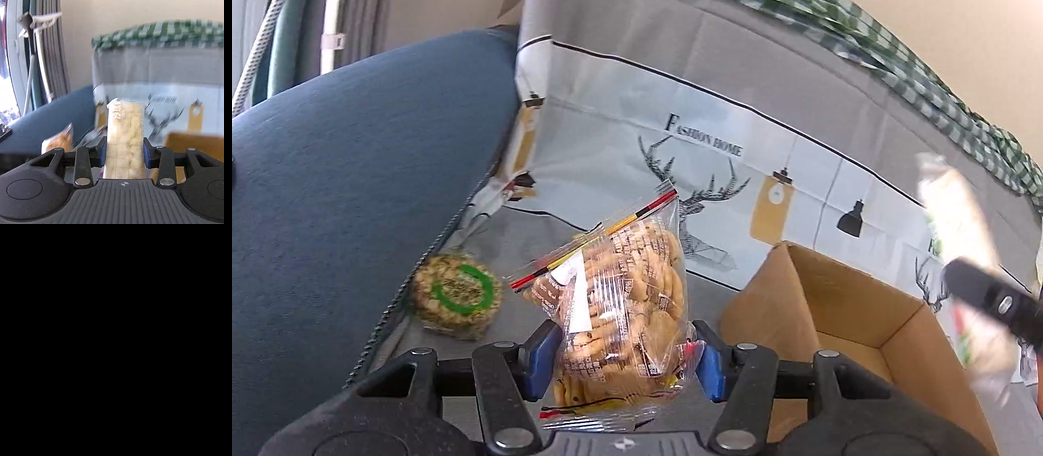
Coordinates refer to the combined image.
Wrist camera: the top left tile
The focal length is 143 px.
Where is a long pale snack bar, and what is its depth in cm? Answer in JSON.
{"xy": [125, 137], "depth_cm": 13.0}
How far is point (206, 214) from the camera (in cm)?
3.3
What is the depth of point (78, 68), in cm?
100.1
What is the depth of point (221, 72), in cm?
48.3
